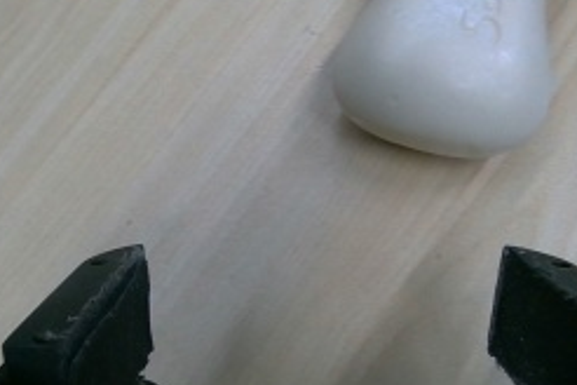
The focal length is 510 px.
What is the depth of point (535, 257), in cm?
8.9
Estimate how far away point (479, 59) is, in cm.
11.0
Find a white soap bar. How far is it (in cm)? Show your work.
Position in the image: (446, 52)
Endpoints: (329, 62), (550, 62)
Size in pixels = 550 - 329 = 221 px
Actual size ≈ 5.0 cm
Distance = focal length · actual size / size in pixels = 510 · 5.0 / 221 = 11.5 cm
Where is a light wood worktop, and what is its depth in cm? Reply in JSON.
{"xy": [17, 142], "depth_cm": 15.2}
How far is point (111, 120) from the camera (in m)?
0.150
